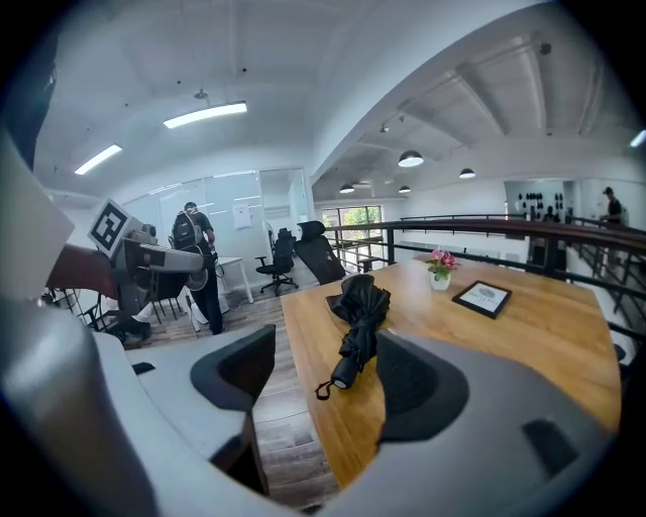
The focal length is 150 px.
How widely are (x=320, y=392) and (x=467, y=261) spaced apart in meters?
0.956

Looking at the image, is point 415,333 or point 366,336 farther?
point 415,333

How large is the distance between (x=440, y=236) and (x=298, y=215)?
4920 mm

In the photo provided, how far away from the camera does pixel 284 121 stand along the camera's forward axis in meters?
2.594

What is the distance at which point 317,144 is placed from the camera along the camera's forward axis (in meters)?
2.546

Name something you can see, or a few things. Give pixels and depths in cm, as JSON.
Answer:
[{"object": "umbrella", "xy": [358, 324], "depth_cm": 32.7}]

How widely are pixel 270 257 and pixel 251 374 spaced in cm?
319.4

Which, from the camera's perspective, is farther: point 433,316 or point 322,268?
point 322,268

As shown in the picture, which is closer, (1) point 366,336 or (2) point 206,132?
(1) point 366,336

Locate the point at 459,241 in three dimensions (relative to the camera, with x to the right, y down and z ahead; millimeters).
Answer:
(4568, -426, 4206)

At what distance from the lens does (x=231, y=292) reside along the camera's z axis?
2791mm

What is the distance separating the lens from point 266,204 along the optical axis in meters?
3.274

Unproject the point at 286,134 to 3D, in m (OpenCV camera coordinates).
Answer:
(-0.835, -2.531, 2.692)

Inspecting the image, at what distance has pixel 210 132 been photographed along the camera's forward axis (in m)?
2.112

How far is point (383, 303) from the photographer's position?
0.350m

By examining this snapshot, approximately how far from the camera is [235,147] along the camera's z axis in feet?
7.838

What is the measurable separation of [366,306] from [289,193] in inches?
143.92

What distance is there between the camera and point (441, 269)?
0.441 metres
